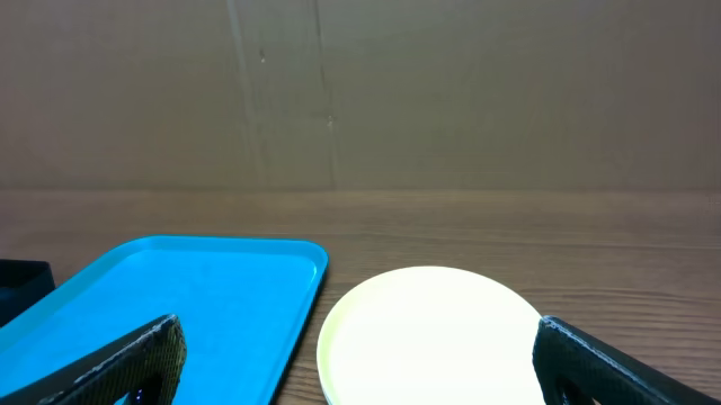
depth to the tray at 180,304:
15.5 inches
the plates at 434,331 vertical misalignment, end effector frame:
down: 6.7 inches
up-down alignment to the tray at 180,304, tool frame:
down: 7.7 inches
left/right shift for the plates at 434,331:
right: 2.7 inches
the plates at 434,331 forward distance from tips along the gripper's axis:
6.9 inches
